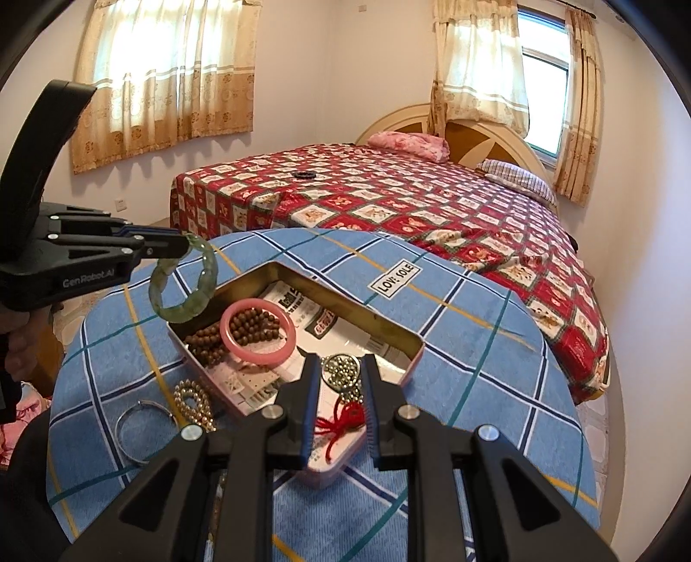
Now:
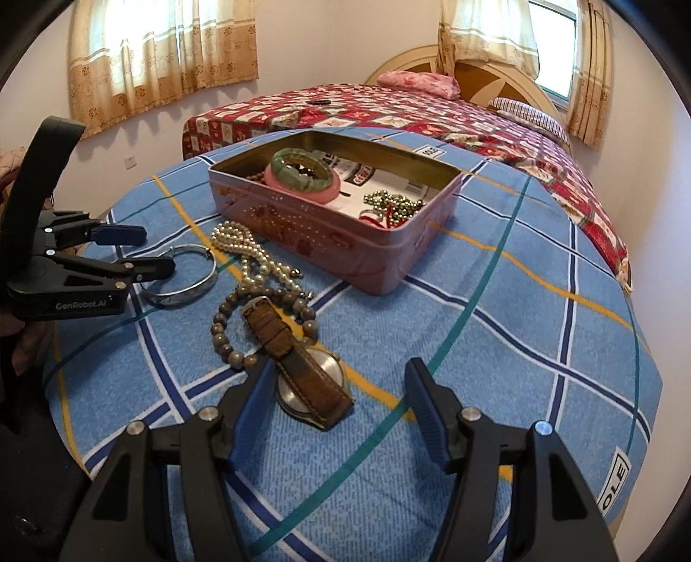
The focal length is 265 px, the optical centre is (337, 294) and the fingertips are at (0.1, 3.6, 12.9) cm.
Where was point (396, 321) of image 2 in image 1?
[328, 514]
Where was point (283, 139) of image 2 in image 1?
[245, 275]
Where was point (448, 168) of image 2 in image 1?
[412, 336]
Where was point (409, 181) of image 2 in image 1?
[370, 336]
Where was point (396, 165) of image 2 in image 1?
[359, 317]
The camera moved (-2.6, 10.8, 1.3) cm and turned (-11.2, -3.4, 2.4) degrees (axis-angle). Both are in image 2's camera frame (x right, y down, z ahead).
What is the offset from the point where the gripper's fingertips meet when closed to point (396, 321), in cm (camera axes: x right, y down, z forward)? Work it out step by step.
Match in image 1: (328, 514)
Lens distortion: too large to triangulate
Depth ≈ 15.2 cm
Right of the camera = (x - centre x) · depth / focal length = (396 - 337) · 15.2 / 265 = 3.4 cm
Down from the camera = (y - centre y) · depth / focal length = (321 - 294) · 15.2 / 265 = 1.5 cm
From the fingertips = (right, down, depth) - fingertips = (3.4, 1.5, 15.2) - (0.1, 3.6, 12.9) = (3.3, -2.1, 2.3) cm
Is that point where the fingertips would close? no
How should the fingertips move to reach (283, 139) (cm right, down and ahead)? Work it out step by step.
Match in image 1: (245, 275)
Lens distortion: too large to triangulate
Depth ≈ 26.4 cm
Right of the camera ≈ -6.2 cm
Down from the camera ≈ -18.0 cm
From the fingertips = (right, down, depth) - fingertips = (-6.2, -18.0, 26.4) - (0.1, 3.6, 12.9) = (-6.3, -21.6, 13.5) cm
Is that point where the fingertips would close? no
